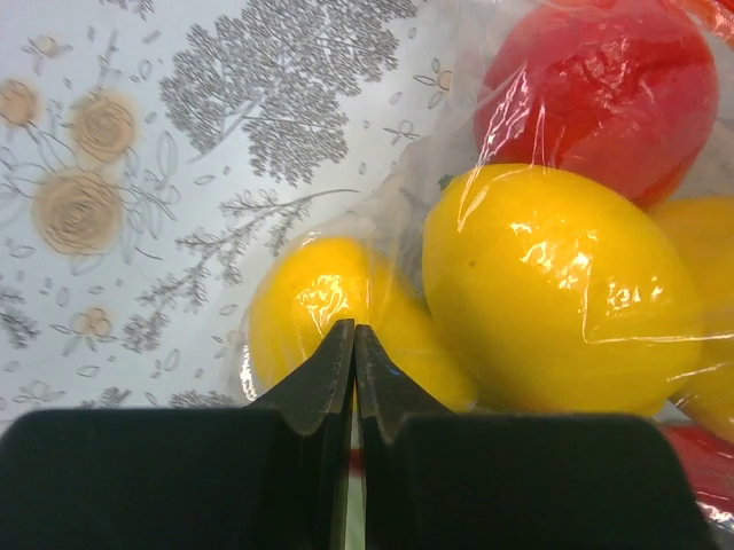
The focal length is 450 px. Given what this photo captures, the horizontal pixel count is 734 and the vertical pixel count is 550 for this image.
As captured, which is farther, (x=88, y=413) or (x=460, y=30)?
(x=460, y=30)

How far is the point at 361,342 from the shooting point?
4.72 inches

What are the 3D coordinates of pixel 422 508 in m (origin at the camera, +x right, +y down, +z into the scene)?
(0.004, 0.015, 0.029)

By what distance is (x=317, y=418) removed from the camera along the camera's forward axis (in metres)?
0.072

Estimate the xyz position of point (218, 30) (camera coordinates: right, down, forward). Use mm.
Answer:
(-65, -117, 209)

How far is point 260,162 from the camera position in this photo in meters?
0.214

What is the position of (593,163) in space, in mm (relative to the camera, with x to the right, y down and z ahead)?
(72, -35, 136)

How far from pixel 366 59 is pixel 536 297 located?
0.154m

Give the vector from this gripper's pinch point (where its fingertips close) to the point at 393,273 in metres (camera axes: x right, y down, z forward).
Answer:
(0.014, -0.020, 0.015)

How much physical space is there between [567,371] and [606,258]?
3.2 cm

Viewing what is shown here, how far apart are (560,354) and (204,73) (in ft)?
0.636

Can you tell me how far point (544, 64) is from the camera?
5.54 inches

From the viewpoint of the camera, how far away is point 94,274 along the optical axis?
209 millimetres

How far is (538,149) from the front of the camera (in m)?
0.140

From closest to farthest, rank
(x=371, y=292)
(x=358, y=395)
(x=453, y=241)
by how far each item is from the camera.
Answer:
(x=358, y=395) < (x=453, y=241) < (x=371, y=292)

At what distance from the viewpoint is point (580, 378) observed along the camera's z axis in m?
0.120

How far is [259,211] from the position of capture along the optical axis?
8.47 inches

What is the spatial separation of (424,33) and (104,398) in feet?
0.769

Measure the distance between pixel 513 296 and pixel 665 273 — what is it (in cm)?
4.0

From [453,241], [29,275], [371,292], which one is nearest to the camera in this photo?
[453,241]

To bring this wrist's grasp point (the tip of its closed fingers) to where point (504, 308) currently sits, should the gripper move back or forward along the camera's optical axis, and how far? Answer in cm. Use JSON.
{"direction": "back", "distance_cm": 2.5}

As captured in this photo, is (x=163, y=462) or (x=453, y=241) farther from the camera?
(x=453, y=241)

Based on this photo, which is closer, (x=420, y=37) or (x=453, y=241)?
(x=453, y=241)

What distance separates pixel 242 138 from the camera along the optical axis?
21.3cm

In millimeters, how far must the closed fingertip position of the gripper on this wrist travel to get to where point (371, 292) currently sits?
16

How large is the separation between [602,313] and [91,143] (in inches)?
8.63

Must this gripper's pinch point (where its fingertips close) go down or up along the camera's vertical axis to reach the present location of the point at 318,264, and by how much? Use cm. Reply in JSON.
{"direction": "up", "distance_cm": 2.3}
